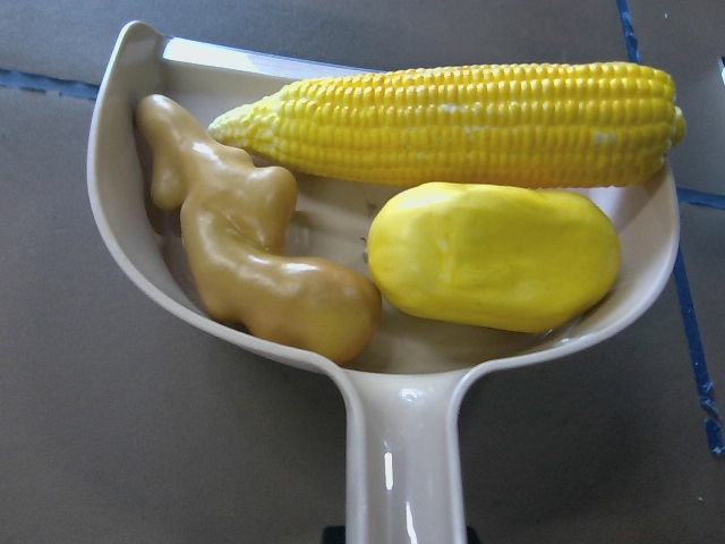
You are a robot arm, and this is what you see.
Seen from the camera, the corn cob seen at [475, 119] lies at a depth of 18.6 cm.
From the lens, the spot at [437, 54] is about 32.5 cm away.
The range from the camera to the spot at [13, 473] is 19.8 cm.
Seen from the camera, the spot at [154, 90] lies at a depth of 23.1 cm.
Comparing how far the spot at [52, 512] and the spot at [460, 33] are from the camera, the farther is the spot at [460, 33].
